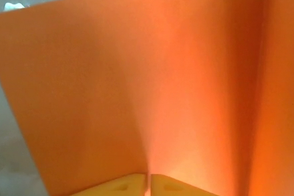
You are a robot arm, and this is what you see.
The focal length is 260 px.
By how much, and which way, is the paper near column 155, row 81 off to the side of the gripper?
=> right: 0.1 inches
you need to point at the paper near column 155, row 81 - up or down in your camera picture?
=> up
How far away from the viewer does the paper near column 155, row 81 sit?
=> 3.0 inches
